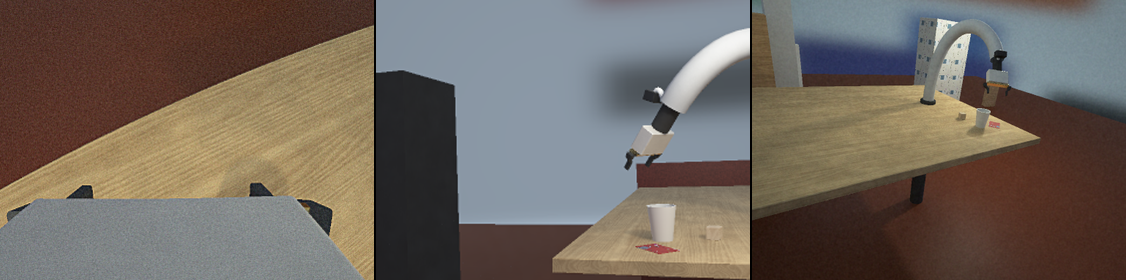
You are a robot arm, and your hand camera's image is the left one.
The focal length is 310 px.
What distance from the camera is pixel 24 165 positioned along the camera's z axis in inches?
43.17

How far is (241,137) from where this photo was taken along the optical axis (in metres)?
0.361

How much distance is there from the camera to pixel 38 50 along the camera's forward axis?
54.50 inches

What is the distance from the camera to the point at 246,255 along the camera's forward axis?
6.3 cm

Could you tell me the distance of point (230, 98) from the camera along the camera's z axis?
1.268ft

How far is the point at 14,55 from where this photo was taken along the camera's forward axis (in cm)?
137.6

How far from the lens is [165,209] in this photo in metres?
0.089

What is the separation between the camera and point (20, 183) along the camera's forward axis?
0.330 metres
